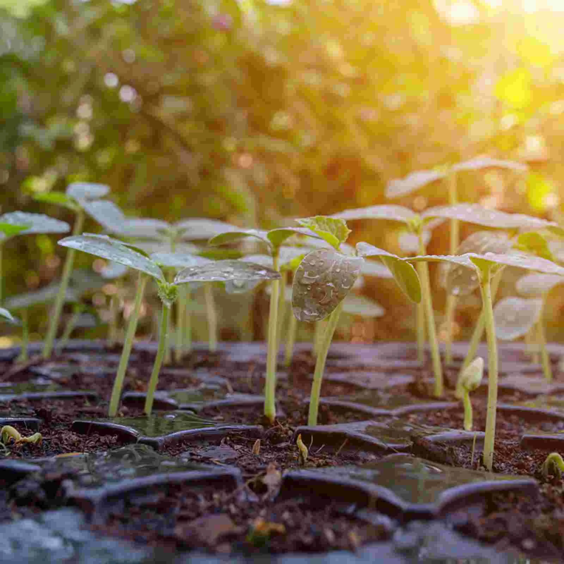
the pale green stem at (x=490, y=370) actual length (millimetres) = 61
the green leaf at (x=112, y=252) camera depth (millimetres) = 285
distance camera to the pale green stem at (x=490, y=370) (millimetres) = 280
camera range to the leaf with water droplets at (x=486, y=217) (millimetres) = 303
